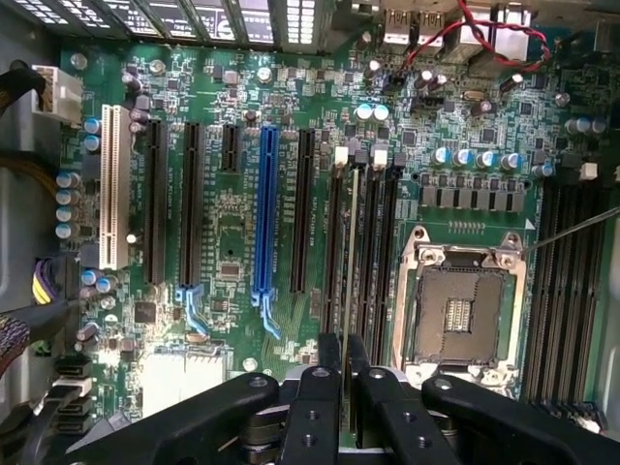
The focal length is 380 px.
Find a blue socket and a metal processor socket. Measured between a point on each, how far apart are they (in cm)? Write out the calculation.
Blue socket: at (266, 214), depth ≈ 20.7 cm
Metal processor socket: at (461, 311), depth ≈ 22.3 cm
Difference in the image plane ≈ 12.5 cm
Depth difference = 22.3 − 20.7 = 1.6 cm
Distance = √(difference in the image plane² + depth difference²) = √(12.5² + 1.6²) = 12.6 cm
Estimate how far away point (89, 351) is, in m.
0.22
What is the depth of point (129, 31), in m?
0.19
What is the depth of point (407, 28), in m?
0.19
